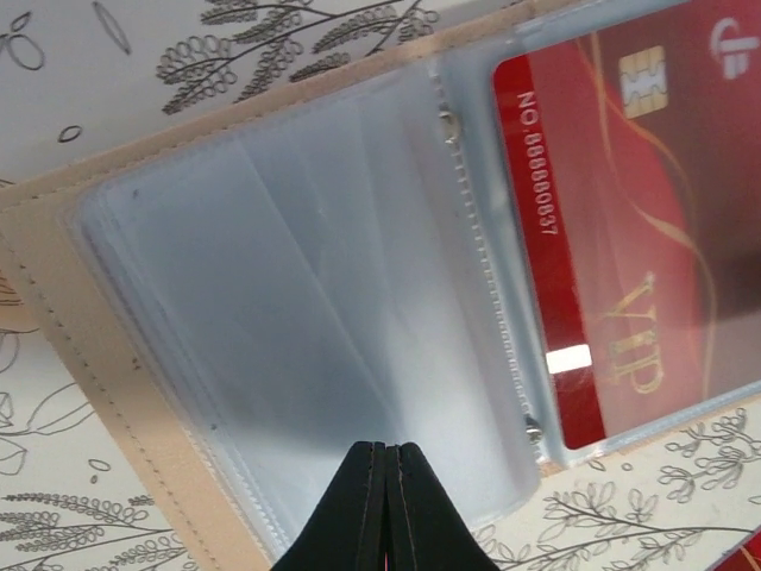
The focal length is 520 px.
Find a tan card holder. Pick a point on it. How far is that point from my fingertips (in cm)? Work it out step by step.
Where the fingertips would meet: pixel (387, 470), depth ≈ 9.5 cm
Tan card holder: pixel (209, 292), depth ≈ 8.8 cm
Forward = object depth − fingertip depth = 8.8 − 9.5 = -0.7 cm
Right of the fingertips ≈ -3.0 cm
Down from the fingertips ≈ -3.3 cm
Distance = √(forward² + right² + down²) = √((-0.7)² + (-3.0)² + (-3.3)²) = 4.5 cm
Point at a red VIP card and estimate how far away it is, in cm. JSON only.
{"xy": [636, 106], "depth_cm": 9.2}
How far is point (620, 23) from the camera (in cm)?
8.7
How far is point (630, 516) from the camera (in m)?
0.140
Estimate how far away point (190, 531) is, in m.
0.111
